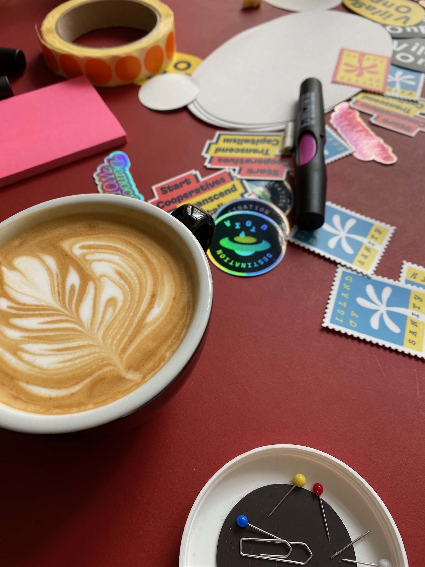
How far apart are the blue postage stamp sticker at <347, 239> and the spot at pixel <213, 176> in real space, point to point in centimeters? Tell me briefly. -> About 10.6 cm, straight-line.
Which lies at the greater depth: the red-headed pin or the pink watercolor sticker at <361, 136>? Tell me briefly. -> The farther one is the pink watercolor sticker.
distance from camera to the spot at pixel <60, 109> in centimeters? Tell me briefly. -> Around 39.9 cm.
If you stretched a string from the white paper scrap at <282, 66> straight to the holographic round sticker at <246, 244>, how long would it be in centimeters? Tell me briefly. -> Just about 19.6 cm.
